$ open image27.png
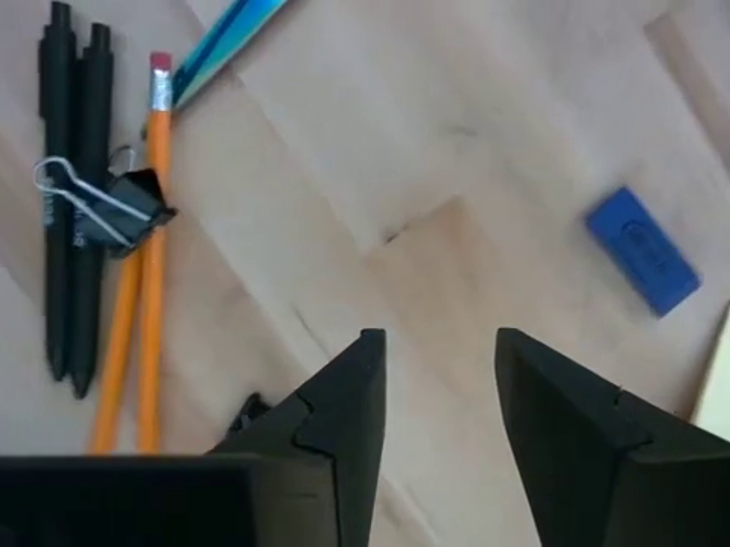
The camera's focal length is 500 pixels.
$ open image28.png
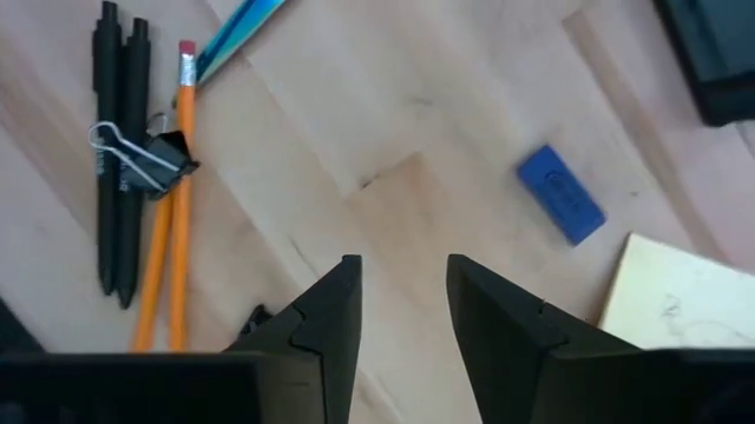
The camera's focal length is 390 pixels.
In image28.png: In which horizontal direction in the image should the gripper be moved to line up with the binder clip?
left
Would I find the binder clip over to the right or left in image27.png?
left
